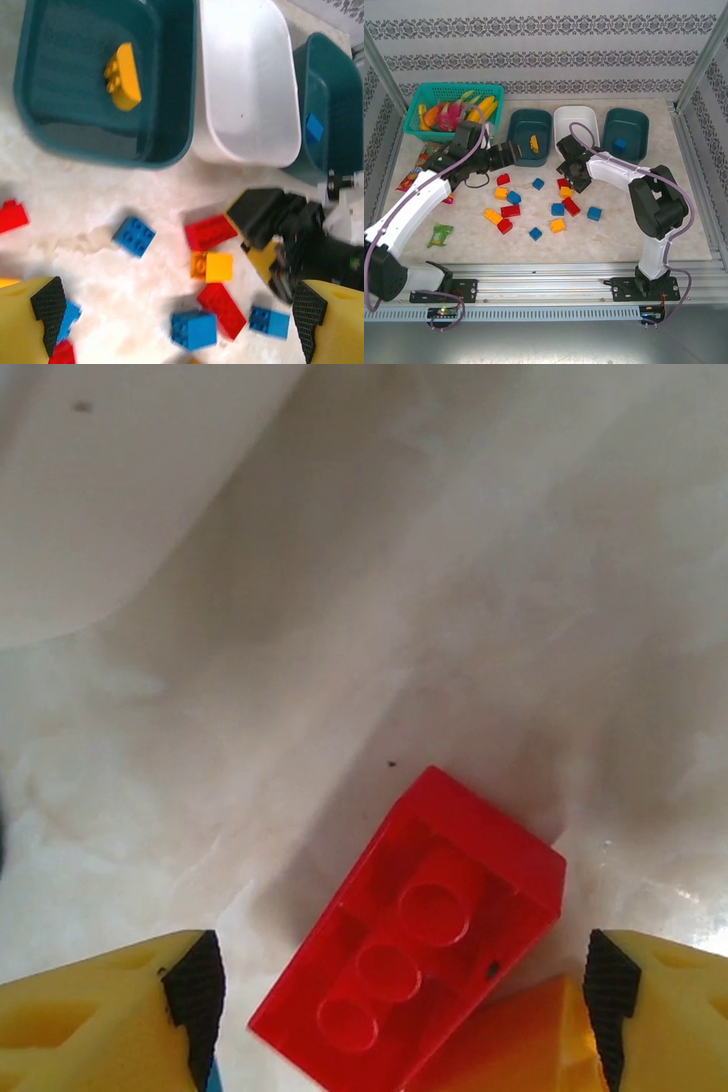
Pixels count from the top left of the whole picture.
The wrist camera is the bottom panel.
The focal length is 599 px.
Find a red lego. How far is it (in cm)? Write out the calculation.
Position in the image: (417, 926)
Edge pixels: (337, 892), (482, 1001)
Size in pixels = √((482 - 337)² + (1001 - 892)²) = 181 px
Actual size ≈ 3.2 cm
Depth = focal length · actual size / size in pixels = 599 · 3.2 / 181 = 10.6 cm
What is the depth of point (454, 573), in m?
0.11
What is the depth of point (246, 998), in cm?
15.1
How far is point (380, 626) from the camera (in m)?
0.12
